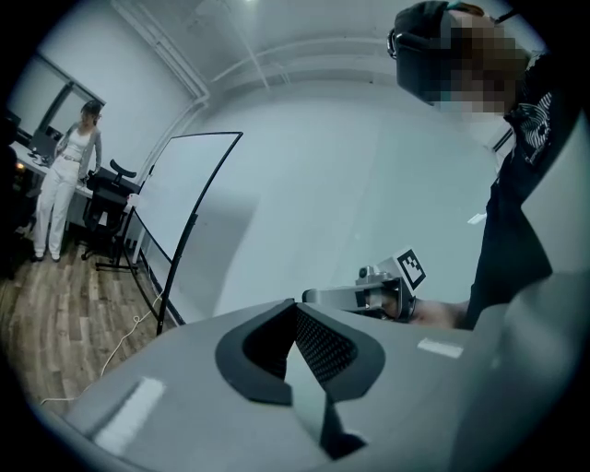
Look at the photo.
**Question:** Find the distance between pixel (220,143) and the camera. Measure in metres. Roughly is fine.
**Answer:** ~0.76 metres.

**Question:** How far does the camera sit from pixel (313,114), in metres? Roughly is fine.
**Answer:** ~1.14 metres.

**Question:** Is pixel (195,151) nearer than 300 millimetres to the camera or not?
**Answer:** Nope.

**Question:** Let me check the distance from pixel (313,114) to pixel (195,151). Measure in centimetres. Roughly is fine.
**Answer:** ~115 centimetres.

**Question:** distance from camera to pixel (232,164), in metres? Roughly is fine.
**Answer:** ~1.25 metres.

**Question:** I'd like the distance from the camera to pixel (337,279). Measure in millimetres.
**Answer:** ~751 millimetres.

